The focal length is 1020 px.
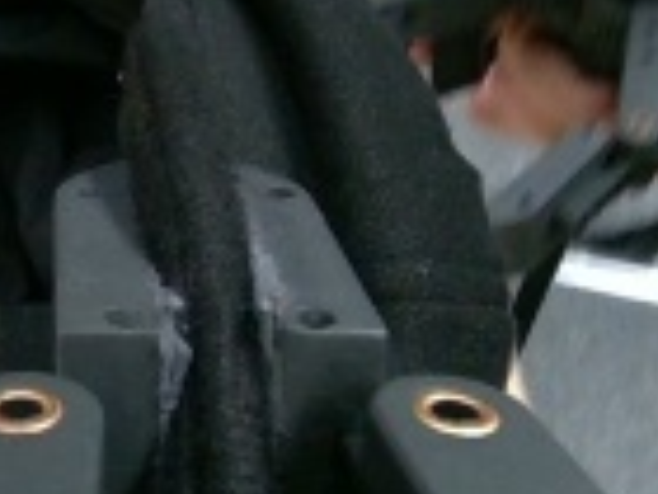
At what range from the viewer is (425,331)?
11.1 cm

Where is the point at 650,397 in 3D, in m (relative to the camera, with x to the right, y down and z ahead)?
(0.386, 0.185, 1.417)

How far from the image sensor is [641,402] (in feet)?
4.596

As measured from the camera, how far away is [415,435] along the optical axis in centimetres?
7.5

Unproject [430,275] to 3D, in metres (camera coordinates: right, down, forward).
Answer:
(0.010, 0.003, 0.115)

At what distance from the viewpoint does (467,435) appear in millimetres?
76

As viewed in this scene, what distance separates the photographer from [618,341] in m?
1.477

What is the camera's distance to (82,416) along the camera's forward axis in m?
0.072

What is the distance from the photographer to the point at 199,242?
0.092 metres

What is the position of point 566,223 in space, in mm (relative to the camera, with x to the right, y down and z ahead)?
(52, -6, 253)

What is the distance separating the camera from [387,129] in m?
0.126

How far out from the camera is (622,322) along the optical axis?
1507 mm
